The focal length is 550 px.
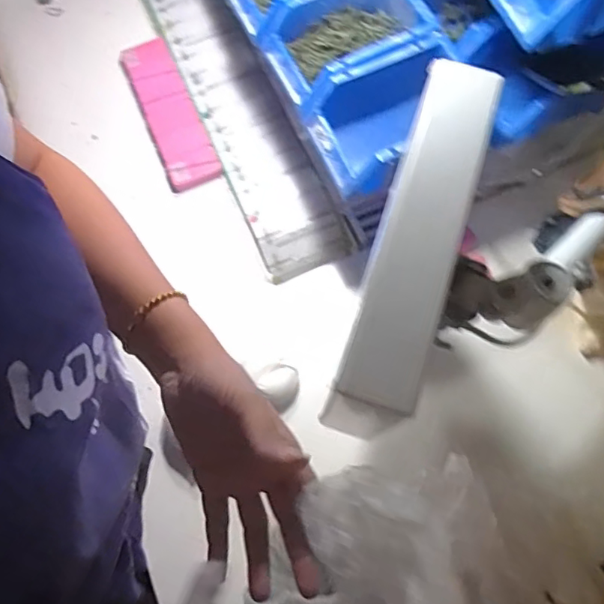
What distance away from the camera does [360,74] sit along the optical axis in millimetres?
608

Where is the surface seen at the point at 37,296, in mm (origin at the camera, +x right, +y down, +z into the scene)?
(-144, -3, 297)

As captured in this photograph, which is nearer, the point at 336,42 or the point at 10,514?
the point at 10,514

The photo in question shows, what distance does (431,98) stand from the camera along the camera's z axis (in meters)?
0.42

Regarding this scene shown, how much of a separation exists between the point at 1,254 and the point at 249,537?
0.757 ft

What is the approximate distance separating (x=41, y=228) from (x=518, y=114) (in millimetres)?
511

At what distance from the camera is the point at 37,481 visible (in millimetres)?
278

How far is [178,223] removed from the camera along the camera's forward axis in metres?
0.76

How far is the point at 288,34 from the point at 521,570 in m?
0.64

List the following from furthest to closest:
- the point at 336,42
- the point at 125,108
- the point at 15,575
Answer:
the point at 125,108 > the point at 336,42 > the point at 15,575

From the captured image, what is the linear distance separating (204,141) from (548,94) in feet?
1.47

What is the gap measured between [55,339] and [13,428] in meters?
0.05

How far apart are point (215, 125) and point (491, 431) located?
56.2cm

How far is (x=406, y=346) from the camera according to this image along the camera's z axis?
2.133 feet

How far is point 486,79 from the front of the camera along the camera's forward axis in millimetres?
389

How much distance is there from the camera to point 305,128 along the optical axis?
647 millimetres

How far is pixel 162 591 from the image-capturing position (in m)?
0.58

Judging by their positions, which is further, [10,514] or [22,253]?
[22,253]

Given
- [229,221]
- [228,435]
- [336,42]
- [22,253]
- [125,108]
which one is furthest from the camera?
[125,108]

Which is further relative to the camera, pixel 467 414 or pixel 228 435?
pixel 467 414

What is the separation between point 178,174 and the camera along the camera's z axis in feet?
2.51

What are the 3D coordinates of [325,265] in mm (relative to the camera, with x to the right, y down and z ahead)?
(32, -49, 734)

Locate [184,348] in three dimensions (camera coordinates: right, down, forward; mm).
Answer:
(-77, 31, 359)
